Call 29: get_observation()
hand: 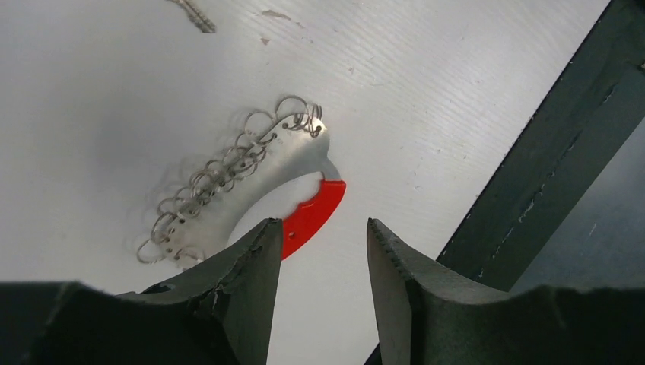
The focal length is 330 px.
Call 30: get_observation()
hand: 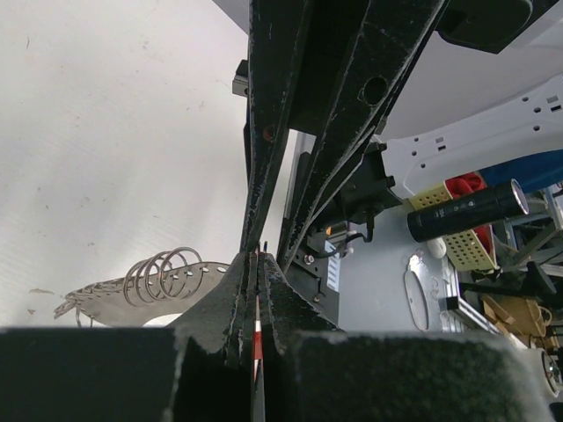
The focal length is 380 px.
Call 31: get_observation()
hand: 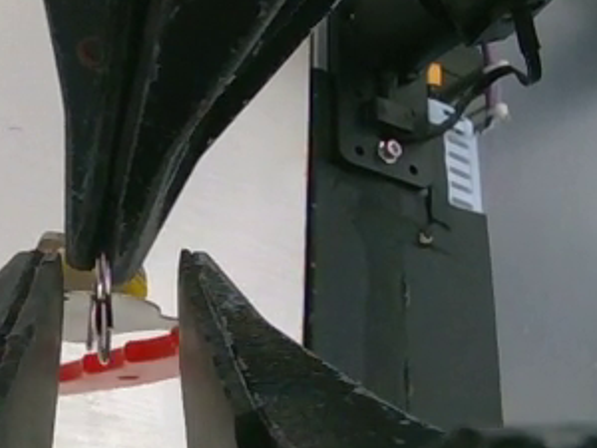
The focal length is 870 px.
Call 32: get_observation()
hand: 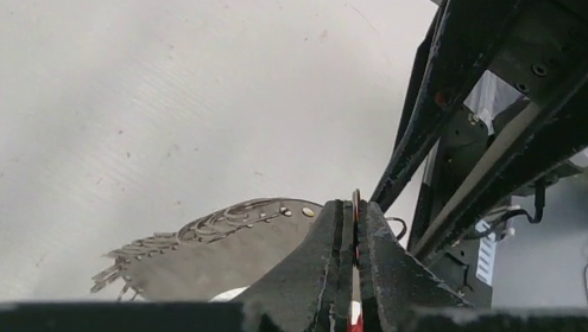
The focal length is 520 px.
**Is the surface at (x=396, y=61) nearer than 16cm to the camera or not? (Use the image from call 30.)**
Yes

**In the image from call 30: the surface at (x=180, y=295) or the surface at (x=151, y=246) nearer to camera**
The surface at (x=180, y=295) is the nearer one.

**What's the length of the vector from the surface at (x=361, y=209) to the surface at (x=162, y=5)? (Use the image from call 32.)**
Straight line: 34.4cm.

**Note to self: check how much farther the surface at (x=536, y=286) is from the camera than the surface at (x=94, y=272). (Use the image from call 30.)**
Depth difference is 283.4cm.

